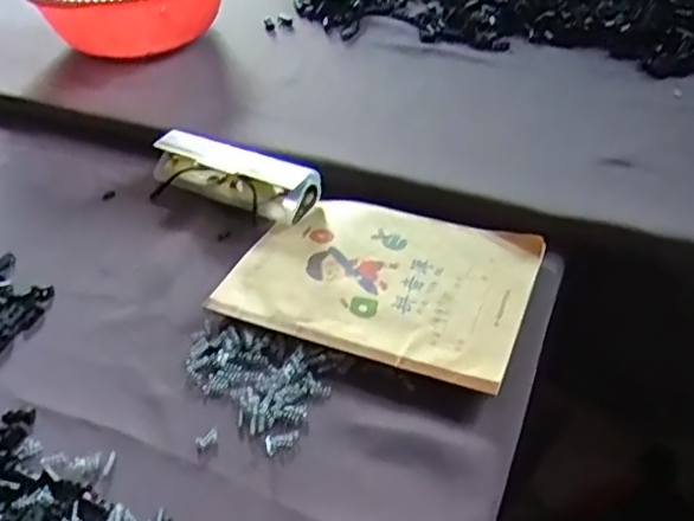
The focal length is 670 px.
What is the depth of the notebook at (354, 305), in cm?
47.9
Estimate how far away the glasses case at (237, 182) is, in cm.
56.0
